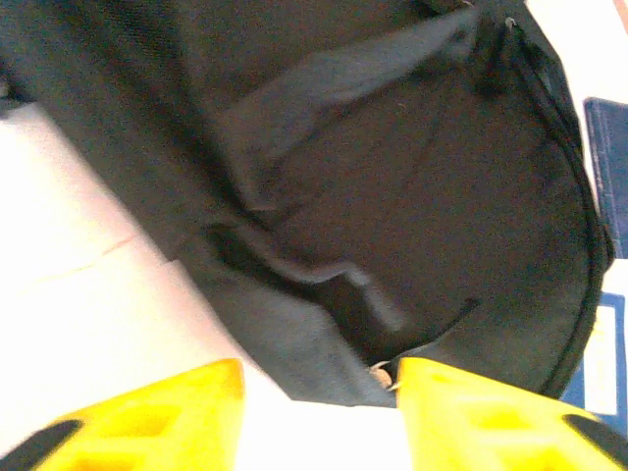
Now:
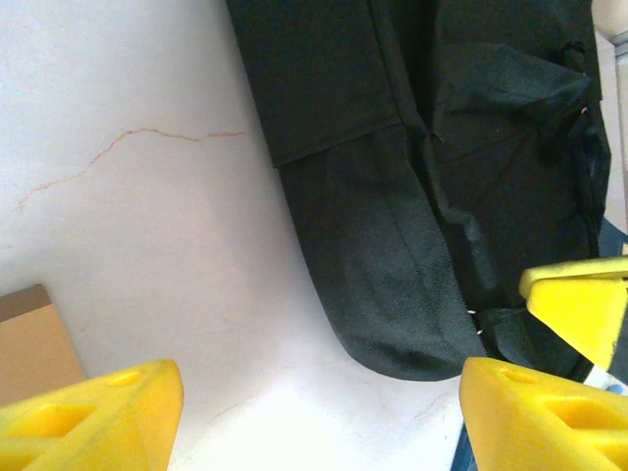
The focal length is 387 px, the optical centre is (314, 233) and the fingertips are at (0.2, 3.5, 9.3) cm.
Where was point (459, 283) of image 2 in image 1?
[352, 342]
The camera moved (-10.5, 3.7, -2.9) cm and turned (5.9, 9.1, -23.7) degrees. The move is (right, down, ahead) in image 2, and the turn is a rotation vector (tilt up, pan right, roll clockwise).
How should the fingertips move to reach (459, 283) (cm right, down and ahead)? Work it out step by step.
In image 1: (352, 342)
Lens distortion: small
With the camera's turn undone = (352, 342) rotated by (-5.9, -9.1, 23.7) degrees = (235, 380)
Shift in x = 235 - 459 = -224 px
Pixels from centre = 235 - 314 = -79 px
Depth = (focal length × move right - pixels from centre × move ahead) / shift = (387 × (-10.5) - (-79) × (-2.9)) / (-224) = (-4063.5 - 229.1) / (-224) = -4292.6 / (-224) = 19.2 cm
Right of the camera = (x - centre x) × depth / focal length = (459 - 314) × 19.2 / 387 = 7.2 cm
Down from the camera = (y - centre y) × depth / focal length = (283 - 233) × 19.2 / 387 = 2.5 cm
Offset = (right, down, depth) - fingertips = (7.2, 2.5, 19.2) - (0.2, 3.5, 9.3) = (7.0, -1.0, 9.9) cm
Would the fingertips close on that exact spot? no
